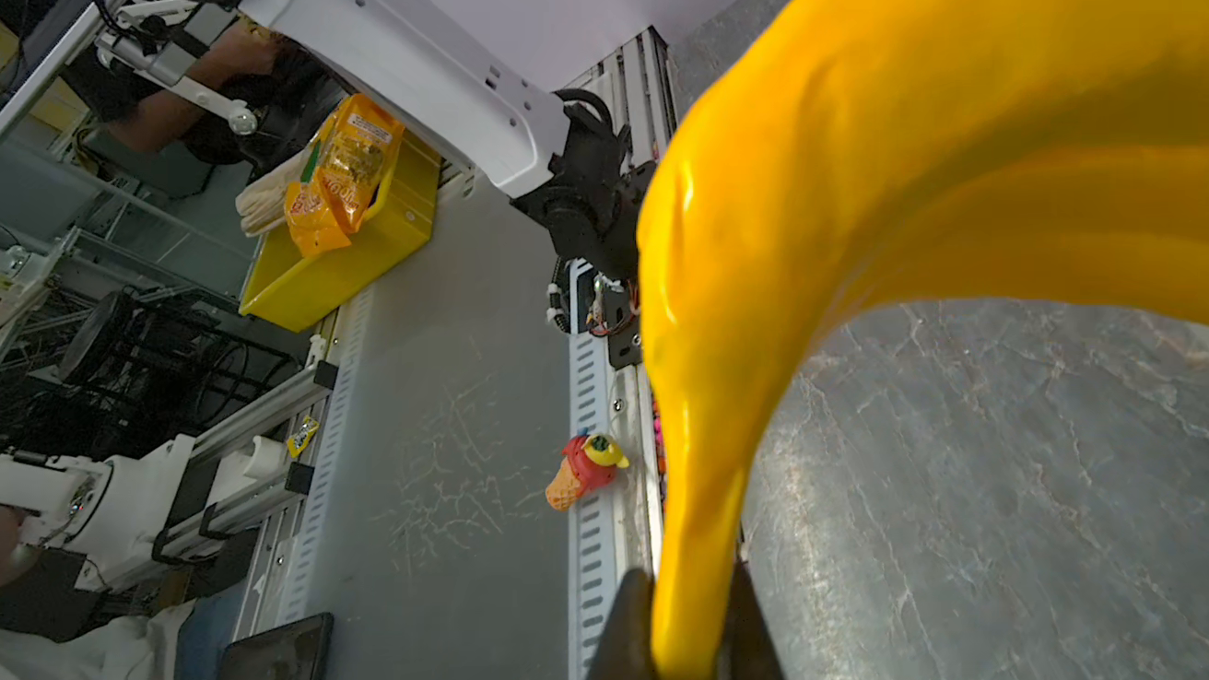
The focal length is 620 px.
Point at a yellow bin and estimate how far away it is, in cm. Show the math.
Pixel: (295, 287)
Opposite edges: (242, 313), (439, 171)
Apparent size = sqrt((439 - 242)**2 + (313 - 171)**2) = 243 px
True size ~ 30.6 cm
Depth = focal length * true size / apparent size = 620 * 30.6 / 243 = 78.1 cm
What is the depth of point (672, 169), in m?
0.074
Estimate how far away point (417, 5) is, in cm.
36.9
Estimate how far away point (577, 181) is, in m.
0.433
